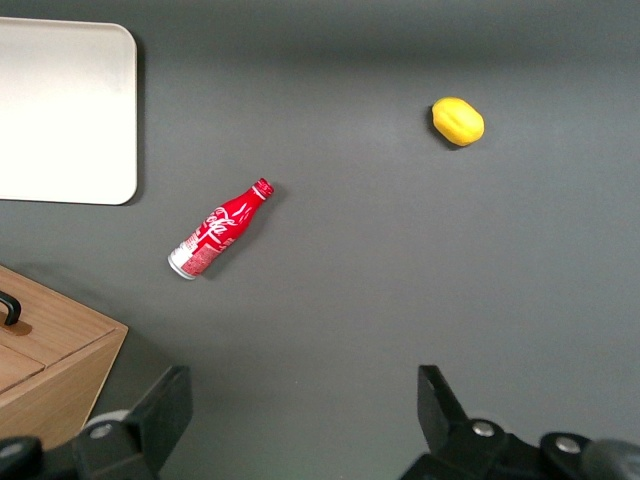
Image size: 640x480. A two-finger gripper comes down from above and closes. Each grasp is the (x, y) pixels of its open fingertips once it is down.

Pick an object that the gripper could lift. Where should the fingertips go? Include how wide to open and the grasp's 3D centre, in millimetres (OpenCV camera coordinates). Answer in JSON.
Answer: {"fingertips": [[439, 144], [471, 103]], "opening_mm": 77, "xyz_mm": [197, -176, 580]}

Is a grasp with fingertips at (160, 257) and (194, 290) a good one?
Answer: No

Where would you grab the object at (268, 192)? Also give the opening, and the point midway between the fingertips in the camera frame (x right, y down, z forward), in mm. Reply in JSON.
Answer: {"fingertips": [[207, 210], [241, 245]], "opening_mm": 71, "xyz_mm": [-150, -19, 578]}

